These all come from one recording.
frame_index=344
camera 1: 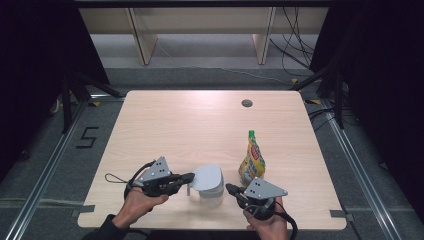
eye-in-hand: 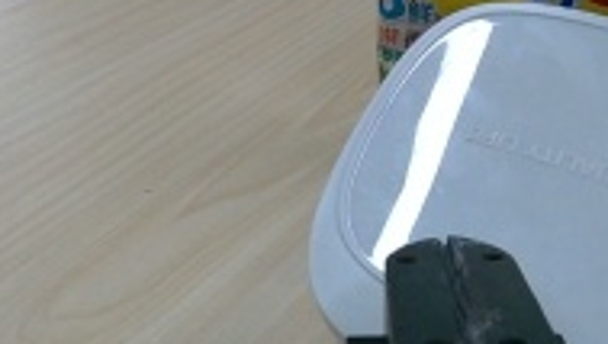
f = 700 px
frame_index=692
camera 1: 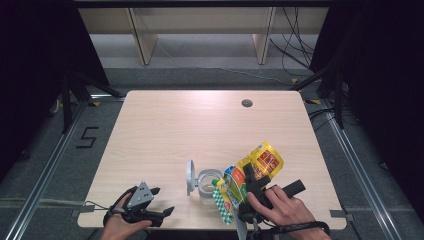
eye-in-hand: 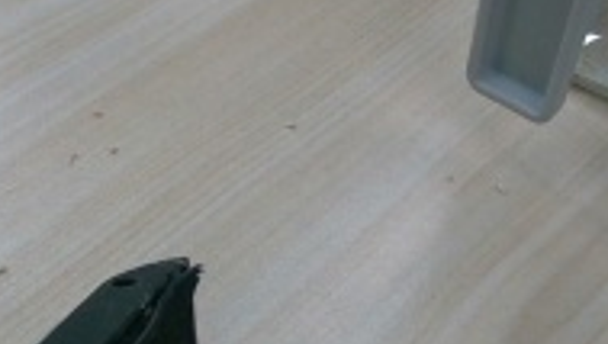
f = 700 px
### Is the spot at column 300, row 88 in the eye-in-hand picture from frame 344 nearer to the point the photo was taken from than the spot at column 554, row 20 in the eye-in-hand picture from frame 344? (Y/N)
N

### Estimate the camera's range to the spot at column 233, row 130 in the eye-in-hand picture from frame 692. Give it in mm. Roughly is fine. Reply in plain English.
Roughly 186 mm.

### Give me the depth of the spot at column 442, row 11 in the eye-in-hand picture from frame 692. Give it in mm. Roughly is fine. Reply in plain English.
About 210 mm.

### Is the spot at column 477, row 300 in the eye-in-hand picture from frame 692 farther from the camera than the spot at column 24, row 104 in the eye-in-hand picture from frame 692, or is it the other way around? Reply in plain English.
Farther: the spot at column 24, row 104 in the eye-in-hand picture from frame 692

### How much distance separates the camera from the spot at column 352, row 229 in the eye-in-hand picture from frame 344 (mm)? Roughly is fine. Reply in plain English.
Around 145 mm.

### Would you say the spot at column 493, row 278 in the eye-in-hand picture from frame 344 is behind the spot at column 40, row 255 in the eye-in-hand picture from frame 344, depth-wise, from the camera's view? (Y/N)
N

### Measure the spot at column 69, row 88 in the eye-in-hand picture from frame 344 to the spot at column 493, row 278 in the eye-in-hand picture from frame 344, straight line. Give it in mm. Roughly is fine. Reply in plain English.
The distance is about 337 mm.

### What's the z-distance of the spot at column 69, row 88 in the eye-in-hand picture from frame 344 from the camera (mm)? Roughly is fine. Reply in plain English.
About 395 mm.

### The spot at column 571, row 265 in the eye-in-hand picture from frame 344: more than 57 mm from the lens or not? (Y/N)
Y

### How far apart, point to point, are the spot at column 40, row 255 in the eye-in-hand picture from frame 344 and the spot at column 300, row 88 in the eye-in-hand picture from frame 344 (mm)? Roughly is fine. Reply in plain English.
Roughly 169 mm.

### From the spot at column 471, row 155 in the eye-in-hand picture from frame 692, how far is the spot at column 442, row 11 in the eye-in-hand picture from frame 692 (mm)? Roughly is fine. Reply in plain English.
Around 56 mm.

